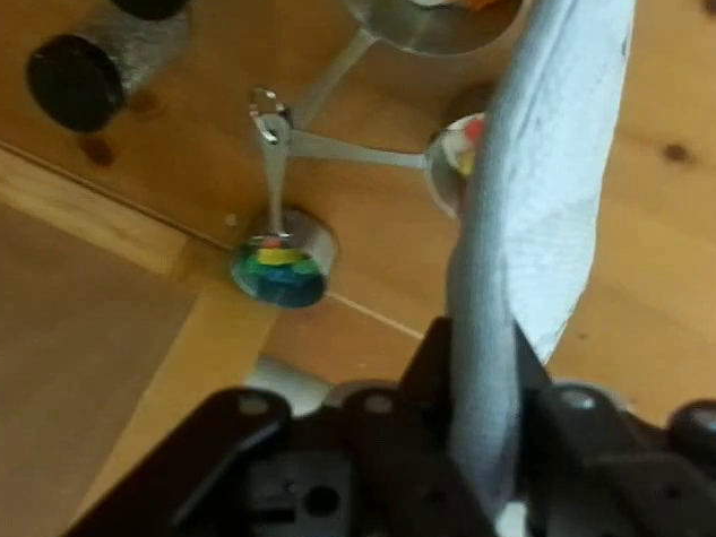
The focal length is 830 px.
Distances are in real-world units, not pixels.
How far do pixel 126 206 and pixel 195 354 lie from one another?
0.120m

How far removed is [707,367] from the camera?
492mm

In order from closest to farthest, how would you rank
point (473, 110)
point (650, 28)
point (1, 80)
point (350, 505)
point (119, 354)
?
point (350, 505) → point (650, 28) → point (473, 110) → point (119, 354) → point (1, 80)

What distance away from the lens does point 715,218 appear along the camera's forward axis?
42.8 cm

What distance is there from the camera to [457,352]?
0.138m

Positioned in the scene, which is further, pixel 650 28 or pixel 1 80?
pixel 1 80

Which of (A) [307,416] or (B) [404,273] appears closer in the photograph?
(A) [307,416]

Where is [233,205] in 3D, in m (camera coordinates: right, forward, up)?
(-0.078, 0.515, 0.040)

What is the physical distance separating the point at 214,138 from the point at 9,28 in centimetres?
13.7

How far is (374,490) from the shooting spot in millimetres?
104

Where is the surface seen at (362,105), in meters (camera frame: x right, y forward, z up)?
(0.002, 0.445, 0.088)

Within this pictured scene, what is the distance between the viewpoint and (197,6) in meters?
0.431

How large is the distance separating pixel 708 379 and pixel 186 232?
33.3 centimetres

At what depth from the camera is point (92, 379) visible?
456 mm

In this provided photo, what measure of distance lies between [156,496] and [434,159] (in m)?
0.342

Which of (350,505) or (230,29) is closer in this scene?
(350,505)

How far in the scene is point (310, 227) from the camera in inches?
19.63

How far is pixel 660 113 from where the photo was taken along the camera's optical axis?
1.315ft

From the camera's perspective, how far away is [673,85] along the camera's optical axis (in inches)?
15.36

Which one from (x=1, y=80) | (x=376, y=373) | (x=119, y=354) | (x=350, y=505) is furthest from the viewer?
(x=376, y=373)

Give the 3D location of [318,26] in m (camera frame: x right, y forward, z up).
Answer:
(-0.020, 0.420, 0.123)

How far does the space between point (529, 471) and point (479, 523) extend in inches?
1.68
